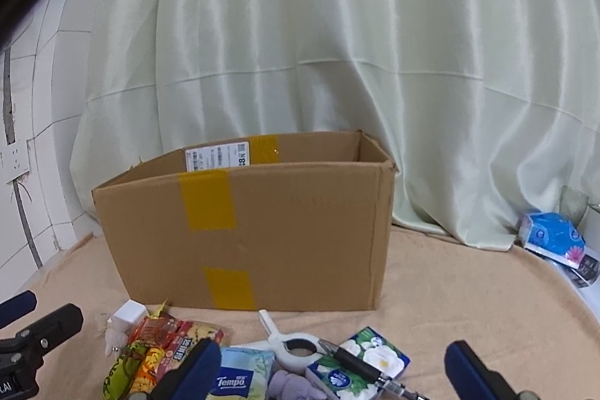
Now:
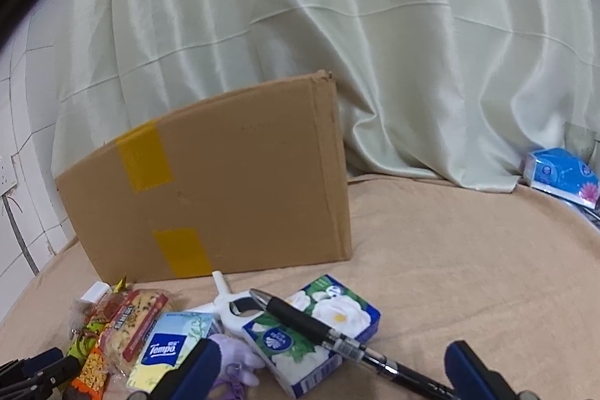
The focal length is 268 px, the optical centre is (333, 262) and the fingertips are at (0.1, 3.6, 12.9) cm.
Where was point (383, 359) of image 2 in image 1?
[416, 394]
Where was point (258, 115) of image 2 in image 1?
[330, 190]
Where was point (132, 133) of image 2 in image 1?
[199, 174]
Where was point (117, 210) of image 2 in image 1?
[167, 241]
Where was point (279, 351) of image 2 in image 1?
[341, 387]
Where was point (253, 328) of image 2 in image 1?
[318, 369]
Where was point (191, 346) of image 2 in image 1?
[259, 380]
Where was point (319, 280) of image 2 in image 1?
[364, 332]
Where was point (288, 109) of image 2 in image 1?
[356, 189]
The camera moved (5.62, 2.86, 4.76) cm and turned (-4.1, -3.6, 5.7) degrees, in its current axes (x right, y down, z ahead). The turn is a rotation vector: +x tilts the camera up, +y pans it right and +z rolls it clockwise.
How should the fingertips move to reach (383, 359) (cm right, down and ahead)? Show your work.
Match in image 1: (416, 394)
Lens distortion: too large to triangulate
Depth by eye ≈ 13.4 cm
Right of the camera ≈ 2.7 cm
Down from the camera ≈ 5.1 cm
From the fingertips = (right, down, depth) - fingertips = (2.7, 5.1, 13.4) - (0.1, 3.6, 12.9) = (2.6, 1.5, 0.5) cm
Between the fingers? maybe
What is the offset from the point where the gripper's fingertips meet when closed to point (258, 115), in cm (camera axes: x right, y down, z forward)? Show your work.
Match in image 1: (330, 190)
Lens distortion: too large to triangulate
Depth by eye ≈ 16.3 cm
Right of the camera ≈ -5.3 cm
Down from the camera ≈ -10.4 cm
From the fingertips = (right, down, depth) - fingertips = (-5.3, -10.4, 16.3) - (0.1, 3.6, 12.9) = (-5.4, -14.0, 3.4) cm
Between the fingers? no
